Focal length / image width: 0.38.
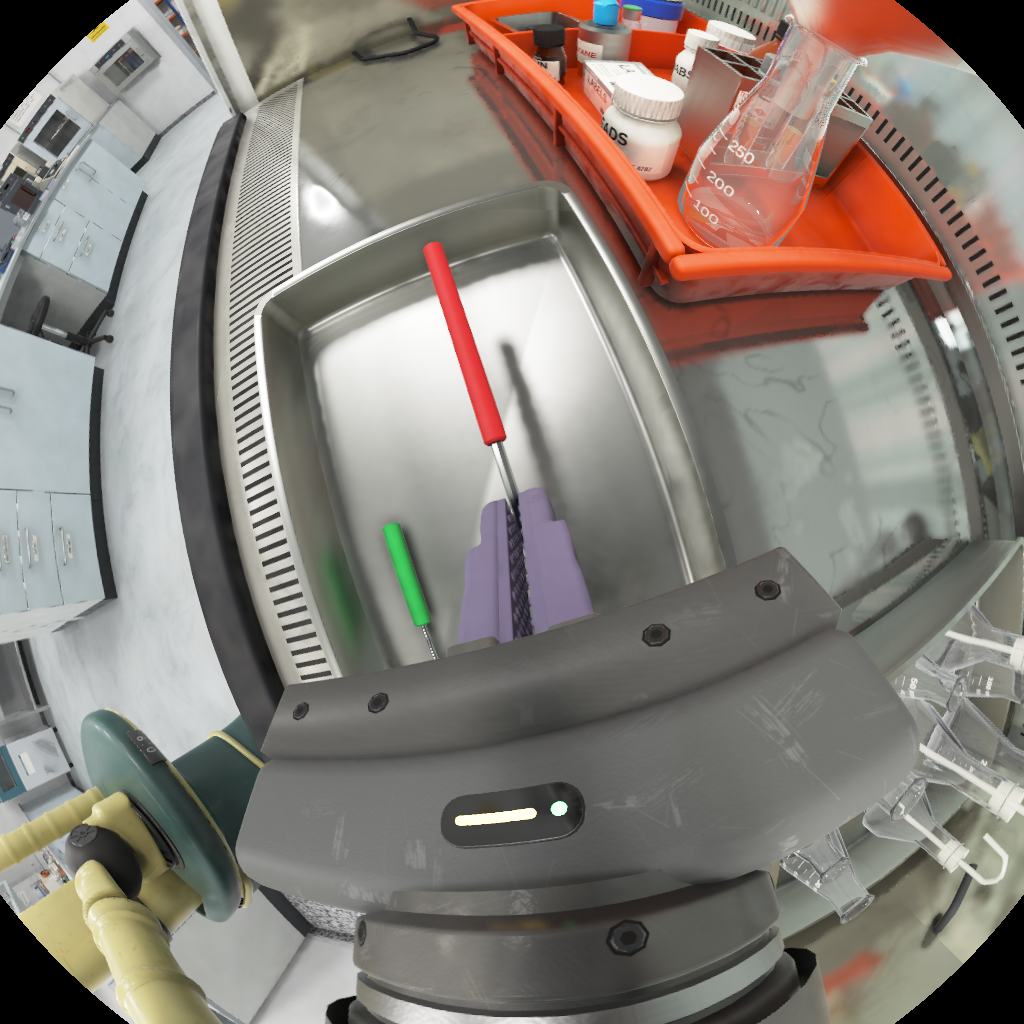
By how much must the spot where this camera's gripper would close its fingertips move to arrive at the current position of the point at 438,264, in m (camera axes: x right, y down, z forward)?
(-0.038, -0.118, 0.001)

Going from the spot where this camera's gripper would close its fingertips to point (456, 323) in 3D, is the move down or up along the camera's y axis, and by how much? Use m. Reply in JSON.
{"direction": "up", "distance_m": 0.083}

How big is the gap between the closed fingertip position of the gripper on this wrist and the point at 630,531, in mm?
85

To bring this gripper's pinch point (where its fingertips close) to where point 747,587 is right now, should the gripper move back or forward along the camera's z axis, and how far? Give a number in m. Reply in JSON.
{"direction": "back", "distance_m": 0.097}

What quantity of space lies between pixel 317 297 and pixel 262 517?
0.15 meters

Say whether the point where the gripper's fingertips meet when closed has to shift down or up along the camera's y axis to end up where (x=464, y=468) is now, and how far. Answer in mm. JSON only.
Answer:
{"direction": "up", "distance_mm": 26}

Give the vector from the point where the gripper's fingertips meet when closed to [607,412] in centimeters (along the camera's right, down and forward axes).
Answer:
(5.1, -5.8, 5.8)

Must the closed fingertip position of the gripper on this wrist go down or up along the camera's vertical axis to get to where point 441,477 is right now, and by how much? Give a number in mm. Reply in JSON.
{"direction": "up", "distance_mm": 21}

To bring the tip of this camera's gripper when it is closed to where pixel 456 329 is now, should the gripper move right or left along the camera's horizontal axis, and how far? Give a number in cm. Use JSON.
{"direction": "left", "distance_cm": 2.7}

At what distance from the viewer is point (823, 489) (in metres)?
0.20

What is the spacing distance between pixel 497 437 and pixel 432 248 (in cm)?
10.4

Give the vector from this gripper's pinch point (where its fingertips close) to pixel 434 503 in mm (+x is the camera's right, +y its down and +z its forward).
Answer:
(-47, -6, 65)

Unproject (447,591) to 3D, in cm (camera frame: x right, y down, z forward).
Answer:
(-3.7, 4.6, 21.6)

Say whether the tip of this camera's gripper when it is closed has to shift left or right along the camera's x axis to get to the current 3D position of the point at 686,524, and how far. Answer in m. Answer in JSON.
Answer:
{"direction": "right", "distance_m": 0.092}

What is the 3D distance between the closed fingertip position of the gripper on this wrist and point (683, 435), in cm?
8.4

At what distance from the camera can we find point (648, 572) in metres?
0.21

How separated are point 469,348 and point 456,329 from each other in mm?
11

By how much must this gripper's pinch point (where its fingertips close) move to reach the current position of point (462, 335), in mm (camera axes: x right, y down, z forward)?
(-24, -77, -1)

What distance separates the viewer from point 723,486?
8.13 inches

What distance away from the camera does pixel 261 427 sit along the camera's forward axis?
0.23m
